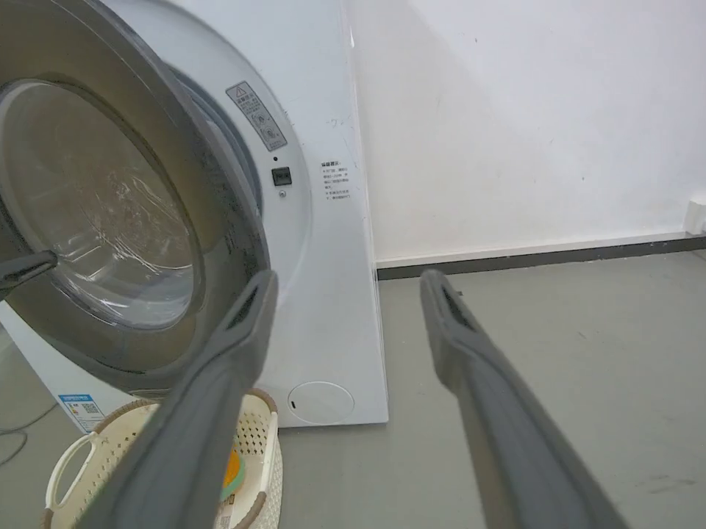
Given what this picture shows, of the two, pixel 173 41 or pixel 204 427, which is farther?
pixel 173 41

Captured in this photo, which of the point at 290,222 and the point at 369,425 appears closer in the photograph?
the point at 290,222

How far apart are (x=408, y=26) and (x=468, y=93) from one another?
20.4 centimetres

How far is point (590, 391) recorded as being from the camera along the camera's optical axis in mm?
681

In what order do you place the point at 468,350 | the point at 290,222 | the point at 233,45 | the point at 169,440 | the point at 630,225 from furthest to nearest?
the point at 630,225 > the point at 290,222 > the point at 233,45 > the point at 468,350 > the point at 169,440

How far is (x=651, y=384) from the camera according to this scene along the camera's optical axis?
26.57 inches

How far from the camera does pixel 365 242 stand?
1.523ft

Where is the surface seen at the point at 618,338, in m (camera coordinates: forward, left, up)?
(0.788, -0.578, -0.162)

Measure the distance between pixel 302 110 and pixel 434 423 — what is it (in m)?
0.578

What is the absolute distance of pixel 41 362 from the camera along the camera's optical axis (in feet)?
1.963

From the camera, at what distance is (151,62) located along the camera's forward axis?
0.240 meters

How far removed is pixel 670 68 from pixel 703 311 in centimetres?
56.9

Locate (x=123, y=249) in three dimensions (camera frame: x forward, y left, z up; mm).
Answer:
(525, 343, 23)

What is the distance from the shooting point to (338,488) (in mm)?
584

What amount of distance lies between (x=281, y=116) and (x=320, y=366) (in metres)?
0.376

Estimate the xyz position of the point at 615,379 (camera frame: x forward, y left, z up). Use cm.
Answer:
(69.7, -50.8, -22.3)

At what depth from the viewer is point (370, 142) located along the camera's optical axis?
0.894 m

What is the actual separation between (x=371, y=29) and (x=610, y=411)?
0.899 metres

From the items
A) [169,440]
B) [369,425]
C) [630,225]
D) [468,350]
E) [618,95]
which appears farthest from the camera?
[630,225]

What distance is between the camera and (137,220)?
19.81 inches

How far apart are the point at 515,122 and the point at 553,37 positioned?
189 mm

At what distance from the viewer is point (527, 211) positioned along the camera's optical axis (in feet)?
3.249

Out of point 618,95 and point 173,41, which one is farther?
point 618,95
